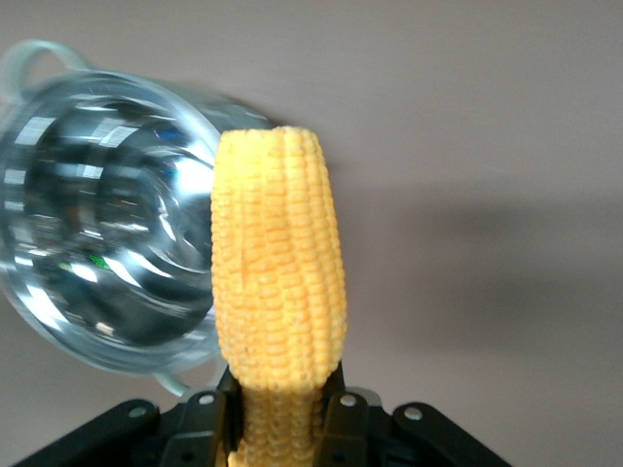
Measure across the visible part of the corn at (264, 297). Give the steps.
True size ≈ 4.3 cm
Endpoints: (215, 299), (343, 295)
Size in pixels = √((343 - 215)² + (299 - 295)²) = 128 px
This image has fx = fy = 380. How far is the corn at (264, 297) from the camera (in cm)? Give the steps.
Depth = focal length · true size / size in pixels = 380 · 4.3 / 128 = 12.8 cm
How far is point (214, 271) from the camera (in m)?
0.125
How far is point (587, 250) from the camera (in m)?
0.345
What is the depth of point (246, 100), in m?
0.384
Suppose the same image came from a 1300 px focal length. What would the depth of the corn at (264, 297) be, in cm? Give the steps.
Depth = focal length · true size / size in pixels = 1300 · 4.3 / 128 = 43.7 cm
